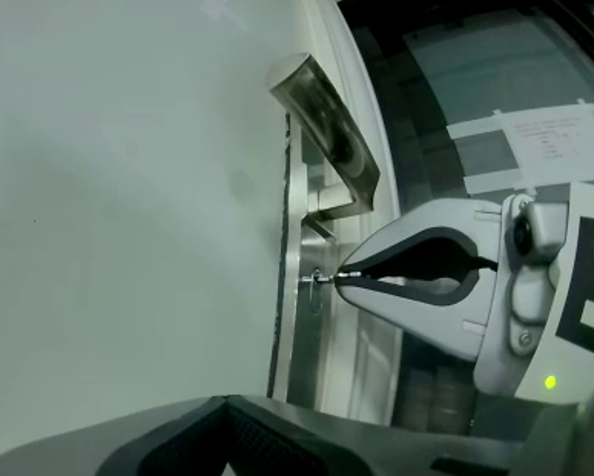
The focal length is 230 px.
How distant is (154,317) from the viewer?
84 millimetres

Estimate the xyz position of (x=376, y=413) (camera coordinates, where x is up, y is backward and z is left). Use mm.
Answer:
(-192, -225, -104)

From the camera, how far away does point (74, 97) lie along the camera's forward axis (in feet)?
0.222

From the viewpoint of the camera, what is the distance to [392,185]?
1.148 ft

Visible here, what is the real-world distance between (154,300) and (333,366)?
0.589 ft

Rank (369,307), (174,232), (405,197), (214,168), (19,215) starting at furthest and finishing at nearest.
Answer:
(405,197) → (369,307) → (214,168) → (174,232) → (19,215)

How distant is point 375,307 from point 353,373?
0.095 m

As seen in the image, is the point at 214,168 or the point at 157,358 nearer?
the point at 157,358

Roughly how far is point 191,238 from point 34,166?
0.256 ft

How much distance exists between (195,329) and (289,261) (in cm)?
9.0

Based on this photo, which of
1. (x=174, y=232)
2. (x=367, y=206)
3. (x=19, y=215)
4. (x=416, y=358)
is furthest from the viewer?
(x=416, y=358)

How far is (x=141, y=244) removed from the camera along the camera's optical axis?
87 millimetres

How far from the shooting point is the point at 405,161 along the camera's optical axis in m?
0.574

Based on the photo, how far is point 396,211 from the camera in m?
0.340

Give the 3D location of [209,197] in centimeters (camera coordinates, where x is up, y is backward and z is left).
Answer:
(2.4, -12.6, 4.8)

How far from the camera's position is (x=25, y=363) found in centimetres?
3.5

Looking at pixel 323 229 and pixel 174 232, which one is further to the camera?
pixel 323 229

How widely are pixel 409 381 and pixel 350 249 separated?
347 millimetres

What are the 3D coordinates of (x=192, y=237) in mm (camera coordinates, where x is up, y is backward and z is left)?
(2, -111, 53)

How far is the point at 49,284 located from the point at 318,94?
0.460ft

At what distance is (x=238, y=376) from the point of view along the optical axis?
0.120 metres

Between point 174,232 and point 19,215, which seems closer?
point 19,215

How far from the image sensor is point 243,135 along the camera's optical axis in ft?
0.536
